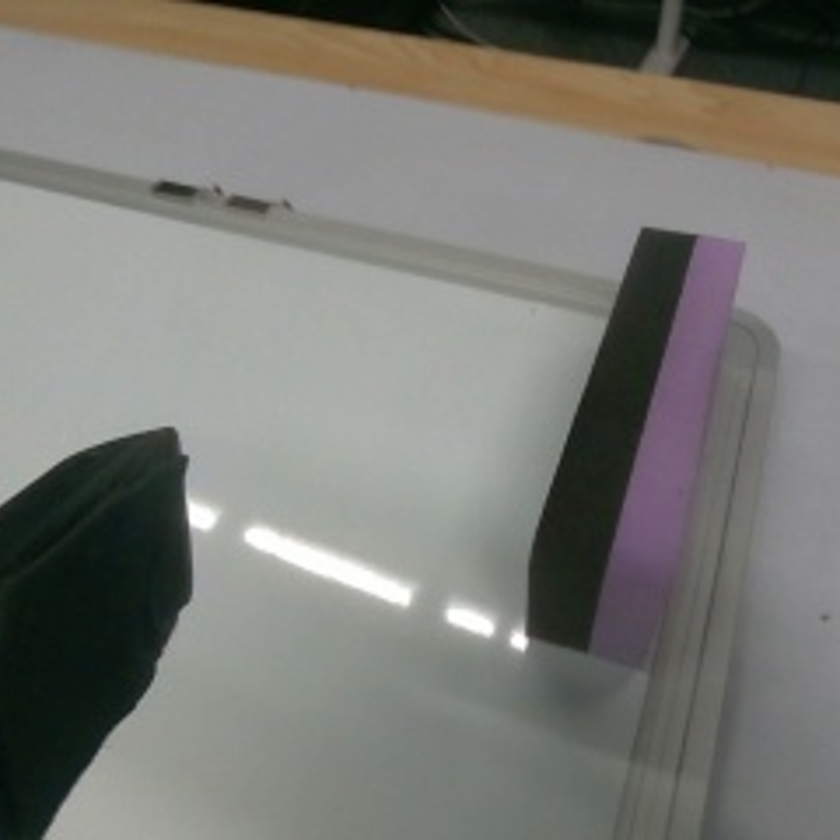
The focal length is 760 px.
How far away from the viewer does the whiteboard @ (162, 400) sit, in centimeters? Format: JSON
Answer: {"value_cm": 23.9}
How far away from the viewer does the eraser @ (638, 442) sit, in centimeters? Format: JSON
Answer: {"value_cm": 16.3}
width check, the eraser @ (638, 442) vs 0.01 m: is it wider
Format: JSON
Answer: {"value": true}
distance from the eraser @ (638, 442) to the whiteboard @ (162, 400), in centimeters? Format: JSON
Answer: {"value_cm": 15.3}
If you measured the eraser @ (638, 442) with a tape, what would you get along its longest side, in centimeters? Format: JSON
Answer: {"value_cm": 11.0}
